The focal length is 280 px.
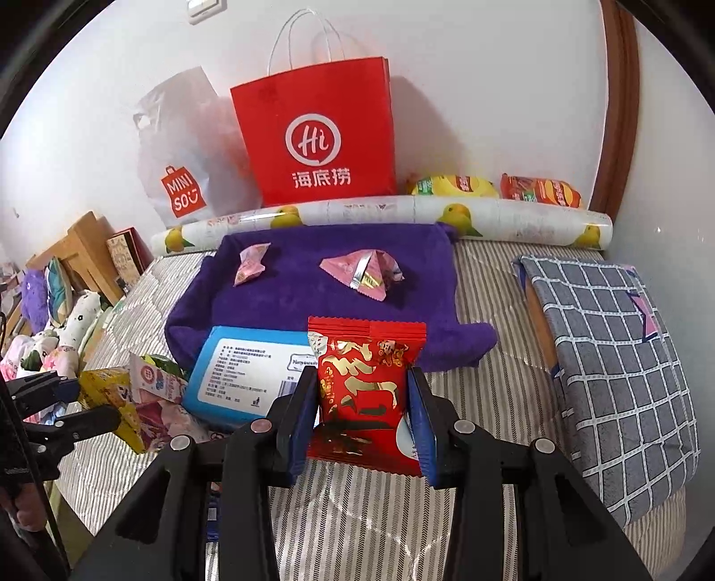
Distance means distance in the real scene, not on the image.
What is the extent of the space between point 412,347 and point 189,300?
0.321m

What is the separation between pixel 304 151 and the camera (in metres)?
0.363

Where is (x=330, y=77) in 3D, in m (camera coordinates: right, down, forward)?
(-0.044, -0.301, 0.273)

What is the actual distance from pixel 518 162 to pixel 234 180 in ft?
1.755

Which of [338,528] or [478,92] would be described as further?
[478,92]

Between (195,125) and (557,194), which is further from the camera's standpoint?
(557,194)

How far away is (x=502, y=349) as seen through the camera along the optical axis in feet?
0.867

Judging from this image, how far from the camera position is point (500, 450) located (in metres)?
0.063

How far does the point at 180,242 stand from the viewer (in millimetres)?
431

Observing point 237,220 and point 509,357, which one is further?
point 237,220

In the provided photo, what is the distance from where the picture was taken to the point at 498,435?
0.665 ft

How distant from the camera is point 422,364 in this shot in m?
0.244

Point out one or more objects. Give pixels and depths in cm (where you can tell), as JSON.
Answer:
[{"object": "blue box", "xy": [241, 371], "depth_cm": 20.6}, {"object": "checked folded cloth", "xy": [617, 340]}]

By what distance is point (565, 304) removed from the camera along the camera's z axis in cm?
24.3

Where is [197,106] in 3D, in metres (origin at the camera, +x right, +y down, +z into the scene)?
(-0.263, -0.314, 0.294)

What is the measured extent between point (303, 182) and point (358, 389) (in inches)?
15.32

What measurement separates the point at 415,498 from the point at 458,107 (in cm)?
56.0

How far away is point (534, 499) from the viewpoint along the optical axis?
4.7 cm
